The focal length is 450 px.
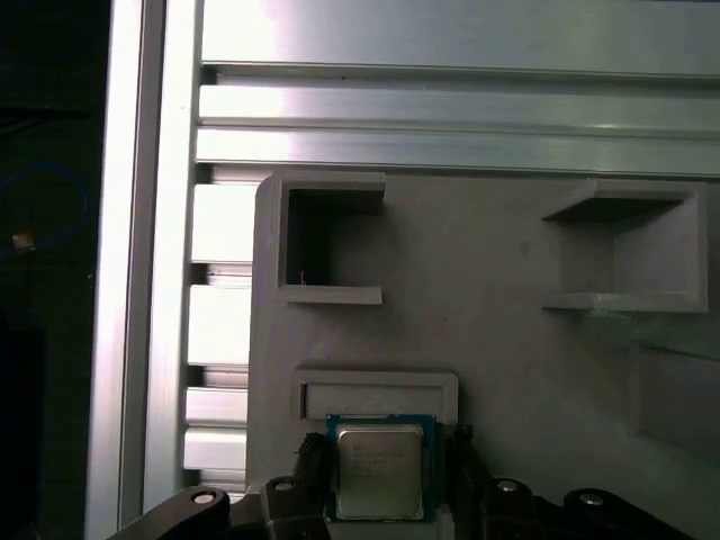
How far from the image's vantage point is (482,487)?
11.6 centimetres

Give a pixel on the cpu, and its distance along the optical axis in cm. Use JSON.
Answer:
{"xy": [378, 469], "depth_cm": 15.0}

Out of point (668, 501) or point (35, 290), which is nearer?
point (668, 501)

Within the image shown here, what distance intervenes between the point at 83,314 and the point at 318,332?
3.521 ft

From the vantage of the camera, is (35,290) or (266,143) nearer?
(266,143)

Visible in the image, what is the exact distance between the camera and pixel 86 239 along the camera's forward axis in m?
1.04

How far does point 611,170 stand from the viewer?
0.578 feet

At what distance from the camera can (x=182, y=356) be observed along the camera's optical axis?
17.6 centimetres

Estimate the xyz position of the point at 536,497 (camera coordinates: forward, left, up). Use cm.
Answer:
(11.1, -4.5, -5.6)

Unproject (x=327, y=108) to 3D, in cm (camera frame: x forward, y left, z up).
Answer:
(17.9, 1.2, 6.7)

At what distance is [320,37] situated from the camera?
0.18 meters

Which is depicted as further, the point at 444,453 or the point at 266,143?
the point at 266,143

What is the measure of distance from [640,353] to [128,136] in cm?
21.4

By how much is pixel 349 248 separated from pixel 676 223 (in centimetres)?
10.6

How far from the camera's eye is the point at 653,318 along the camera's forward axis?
166 mm

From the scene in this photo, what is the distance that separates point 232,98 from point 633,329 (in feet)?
0.59

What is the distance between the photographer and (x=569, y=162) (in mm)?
176

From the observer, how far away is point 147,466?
174 mm
